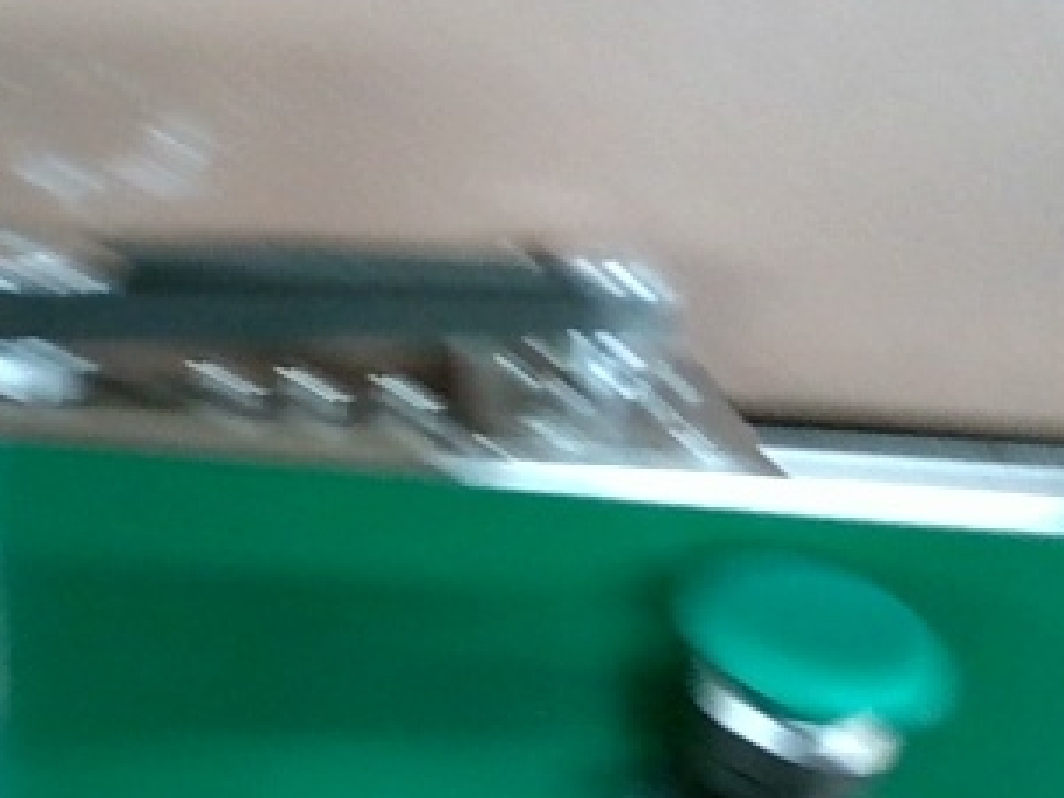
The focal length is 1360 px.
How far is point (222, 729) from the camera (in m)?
0.234
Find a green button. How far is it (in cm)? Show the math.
Position in the image: (817, 638)
Edges: (676, 621), (950, 660)
Size in pixels = sqrt((950 - 676)^2 + (660 - 621)^2) = 277 px
True size: about 4.6 cm
Depth = focal length * true size / size in pixels = 1360 * 4.6 / 277 = 22.6 cm
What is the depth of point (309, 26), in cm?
25.8
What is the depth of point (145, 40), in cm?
25.7
